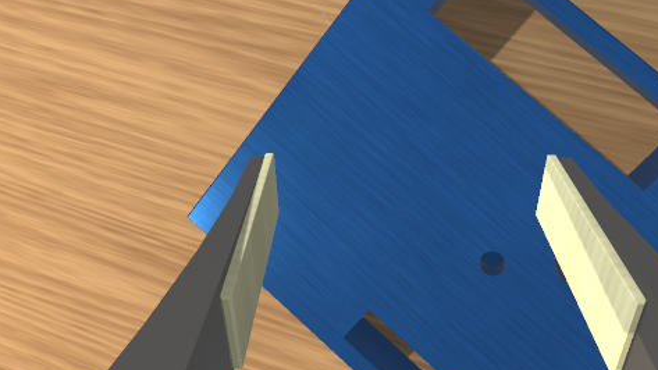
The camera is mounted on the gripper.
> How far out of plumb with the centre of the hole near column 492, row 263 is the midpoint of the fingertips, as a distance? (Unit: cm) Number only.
4
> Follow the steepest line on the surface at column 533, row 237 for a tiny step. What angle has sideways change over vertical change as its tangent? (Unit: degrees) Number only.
90
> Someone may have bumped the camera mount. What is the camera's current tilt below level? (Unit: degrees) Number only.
68
